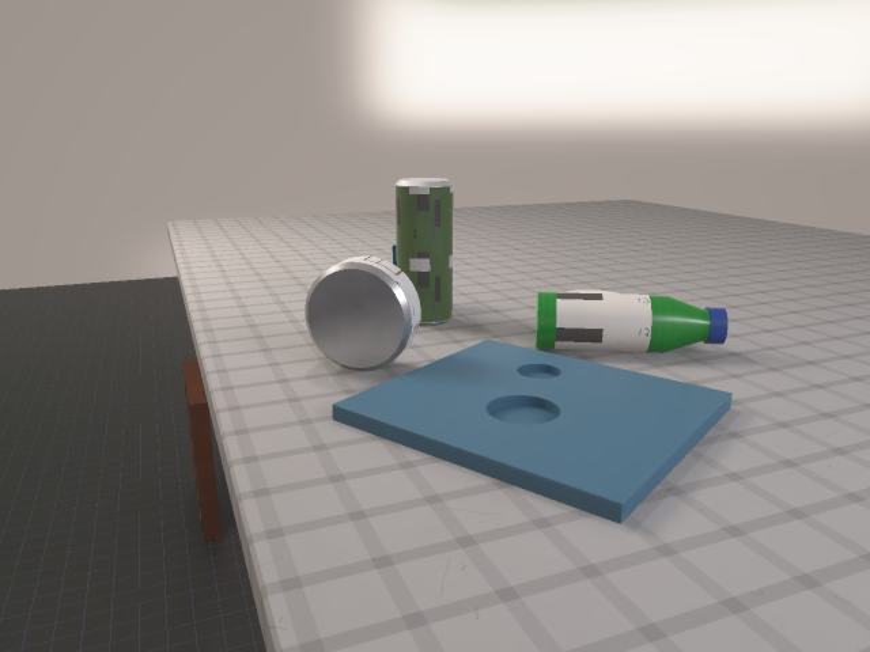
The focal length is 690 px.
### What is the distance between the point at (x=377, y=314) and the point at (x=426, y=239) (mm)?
137

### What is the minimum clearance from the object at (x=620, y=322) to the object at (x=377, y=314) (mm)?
97

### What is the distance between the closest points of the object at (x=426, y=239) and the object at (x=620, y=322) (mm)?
90

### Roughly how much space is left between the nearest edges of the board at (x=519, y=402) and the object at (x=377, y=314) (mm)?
20

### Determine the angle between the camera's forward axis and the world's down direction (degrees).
74

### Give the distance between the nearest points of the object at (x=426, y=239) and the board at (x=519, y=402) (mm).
85

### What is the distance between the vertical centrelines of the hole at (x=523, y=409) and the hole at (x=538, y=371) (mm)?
73

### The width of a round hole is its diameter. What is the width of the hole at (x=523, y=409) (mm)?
46

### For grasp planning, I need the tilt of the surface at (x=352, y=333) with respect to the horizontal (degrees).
90

